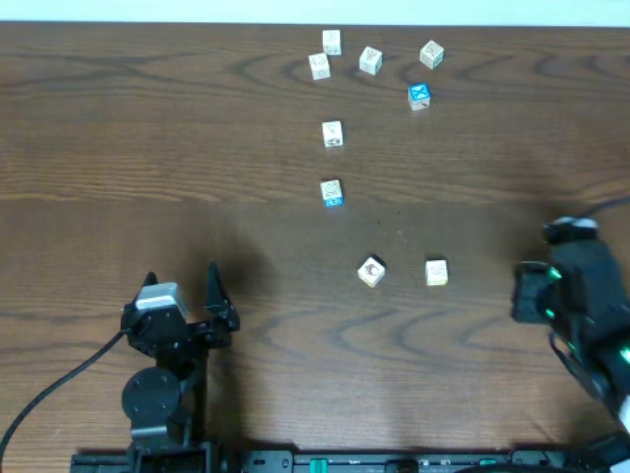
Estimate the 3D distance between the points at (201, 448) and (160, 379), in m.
0.102
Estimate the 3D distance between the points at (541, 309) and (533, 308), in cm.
1.9
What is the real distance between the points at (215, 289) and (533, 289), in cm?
37.6
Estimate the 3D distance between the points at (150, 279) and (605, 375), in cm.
53.0
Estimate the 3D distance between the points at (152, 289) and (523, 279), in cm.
45.5
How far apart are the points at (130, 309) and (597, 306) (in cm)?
51.8
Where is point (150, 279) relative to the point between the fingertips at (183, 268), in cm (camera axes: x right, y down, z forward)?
-3.6, 1.2, -1.5
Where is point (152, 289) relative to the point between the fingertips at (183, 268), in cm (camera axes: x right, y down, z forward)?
-3.7, 2.6, -0.4
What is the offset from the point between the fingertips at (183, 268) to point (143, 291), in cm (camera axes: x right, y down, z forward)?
-3.8, 2.5, -3.1
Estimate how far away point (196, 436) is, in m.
0.673
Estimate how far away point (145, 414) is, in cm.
58.0
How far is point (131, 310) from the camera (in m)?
0.702
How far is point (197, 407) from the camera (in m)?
0.665
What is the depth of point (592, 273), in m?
0.568
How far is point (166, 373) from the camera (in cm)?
59.8
